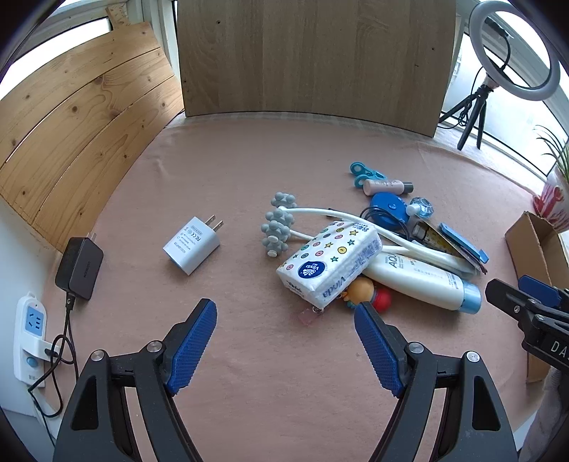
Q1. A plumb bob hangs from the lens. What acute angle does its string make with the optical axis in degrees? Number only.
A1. 35

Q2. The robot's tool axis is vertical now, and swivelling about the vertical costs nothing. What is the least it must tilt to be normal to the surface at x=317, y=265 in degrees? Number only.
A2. 33

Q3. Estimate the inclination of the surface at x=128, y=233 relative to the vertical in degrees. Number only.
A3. 90

